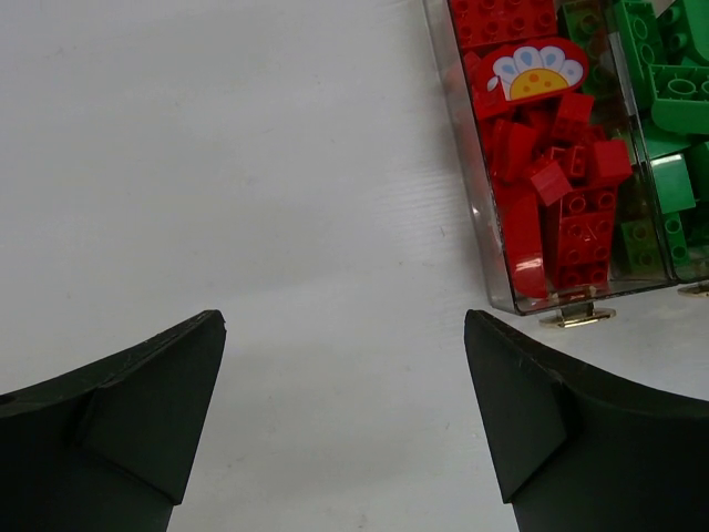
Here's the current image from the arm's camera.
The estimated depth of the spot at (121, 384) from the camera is 8.7 cm.
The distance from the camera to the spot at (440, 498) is 28.1 cm.
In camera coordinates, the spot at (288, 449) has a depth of 29.0 cm.
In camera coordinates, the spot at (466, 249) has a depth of 28.4 cm.
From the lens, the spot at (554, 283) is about 26.6 cm away.
